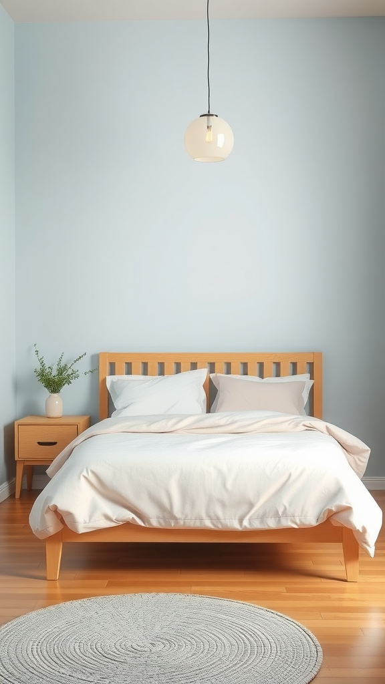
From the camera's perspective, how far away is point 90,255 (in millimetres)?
4871

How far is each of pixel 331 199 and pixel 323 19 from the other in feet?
3.91

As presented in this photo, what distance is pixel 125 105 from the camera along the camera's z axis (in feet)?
15.9

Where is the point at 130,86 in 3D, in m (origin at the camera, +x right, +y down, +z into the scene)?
(-0.42, -1.73, 4.83)

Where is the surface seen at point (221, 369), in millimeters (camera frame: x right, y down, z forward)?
(194, 180, 4766)

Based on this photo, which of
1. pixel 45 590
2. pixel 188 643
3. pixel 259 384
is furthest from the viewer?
pixel 259 384

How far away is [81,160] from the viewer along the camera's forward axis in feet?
15.9

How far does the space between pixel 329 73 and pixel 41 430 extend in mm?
3014

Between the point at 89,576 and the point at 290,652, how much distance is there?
106cm

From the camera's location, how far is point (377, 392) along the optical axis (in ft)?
15.8

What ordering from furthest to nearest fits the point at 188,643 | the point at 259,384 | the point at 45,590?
1. the point at 259,384
2. the point at 45,590
3. the point at 188,643

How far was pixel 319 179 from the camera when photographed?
15.8 feet

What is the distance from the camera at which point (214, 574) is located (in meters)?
3.06

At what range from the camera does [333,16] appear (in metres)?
4.75

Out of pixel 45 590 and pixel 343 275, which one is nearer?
pixel 45 590

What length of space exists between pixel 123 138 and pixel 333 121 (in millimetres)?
1413

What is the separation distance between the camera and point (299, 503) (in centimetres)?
293

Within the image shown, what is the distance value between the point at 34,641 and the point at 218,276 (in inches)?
116

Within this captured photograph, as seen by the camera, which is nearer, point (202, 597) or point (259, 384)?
point (202, 597)

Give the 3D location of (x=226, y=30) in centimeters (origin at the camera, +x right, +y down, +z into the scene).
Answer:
(23, -209, 479)

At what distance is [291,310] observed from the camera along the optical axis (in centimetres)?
483

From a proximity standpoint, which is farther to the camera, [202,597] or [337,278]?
[337,278]

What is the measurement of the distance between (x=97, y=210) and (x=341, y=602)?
3091mm
